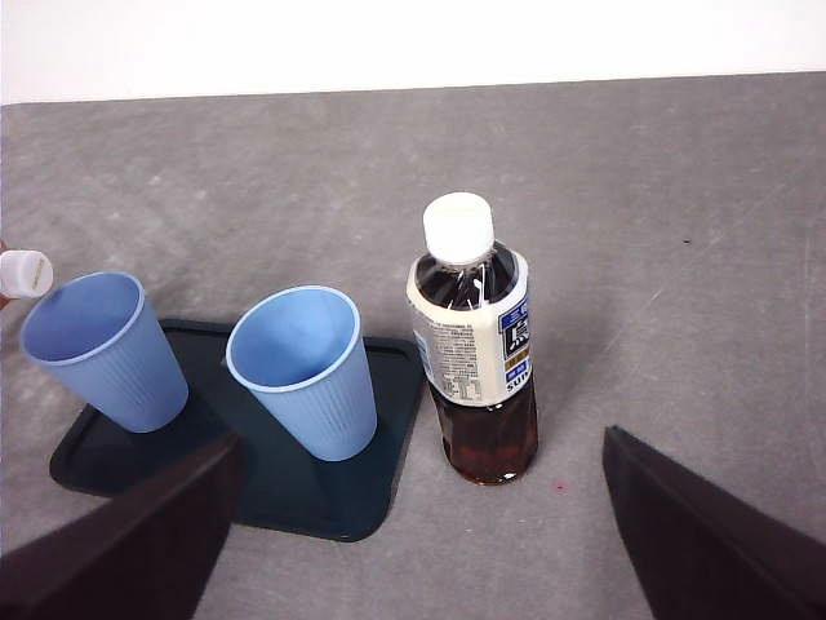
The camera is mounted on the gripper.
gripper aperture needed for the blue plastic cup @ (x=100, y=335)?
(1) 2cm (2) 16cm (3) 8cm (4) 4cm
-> 3
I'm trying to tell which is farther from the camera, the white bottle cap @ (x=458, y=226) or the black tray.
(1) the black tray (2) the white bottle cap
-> 1
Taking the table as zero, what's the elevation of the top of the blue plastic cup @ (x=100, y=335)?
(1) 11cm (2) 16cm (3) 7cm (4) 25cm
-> 1
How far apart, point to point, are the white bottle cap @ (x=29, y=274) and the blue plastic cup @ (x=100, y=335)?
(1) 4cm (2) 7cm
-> 2
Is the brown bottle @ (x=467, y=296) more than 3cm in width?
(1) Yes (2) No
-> 1
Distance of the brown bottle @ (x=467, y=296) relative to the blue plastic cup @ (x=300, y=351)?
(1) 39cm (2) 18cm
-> 2
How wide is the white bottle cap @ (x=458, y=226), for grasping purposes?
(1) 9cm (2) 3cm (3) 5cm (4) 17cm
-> 2
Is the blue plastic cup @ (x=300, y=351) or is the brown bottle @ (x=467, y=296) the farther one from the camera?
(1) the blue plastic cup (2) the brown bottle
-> 1
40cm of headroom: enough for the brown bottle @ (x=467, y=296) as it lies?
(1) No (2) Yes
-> 2
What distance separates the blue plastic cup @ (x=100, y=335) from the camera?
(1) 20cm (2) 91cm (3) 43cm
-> 3
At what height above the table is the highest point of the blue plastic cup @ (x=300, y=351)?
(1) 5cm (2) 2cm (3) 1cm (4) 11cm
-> 4
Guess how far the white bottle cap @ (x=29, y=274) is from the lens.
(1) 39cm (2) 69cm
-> 1
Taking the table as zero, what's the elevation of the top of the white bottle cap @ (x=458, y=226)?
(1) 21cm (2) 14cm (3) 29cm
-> 1
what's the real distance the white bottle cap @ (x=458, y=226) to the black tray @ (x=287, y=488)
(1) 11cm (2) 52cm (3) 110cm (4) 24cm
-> 4
